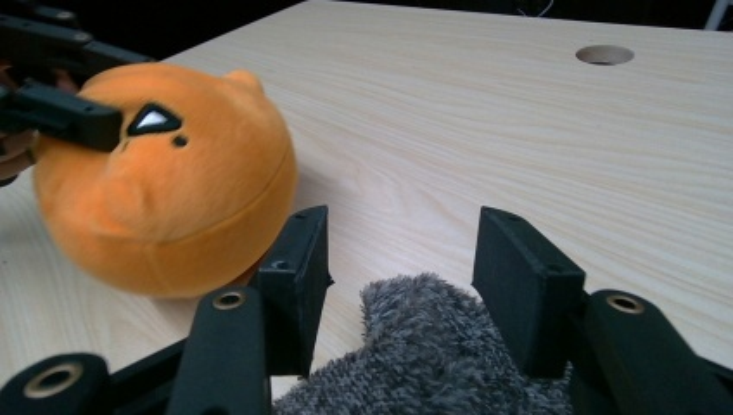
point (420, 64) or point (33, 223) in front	point (33, 223)
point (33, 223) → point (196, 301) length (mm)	198
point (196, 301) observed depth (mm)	219
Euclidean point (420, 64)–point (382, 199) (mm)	224
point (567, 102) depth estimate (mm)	311
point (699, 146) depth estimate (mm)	247
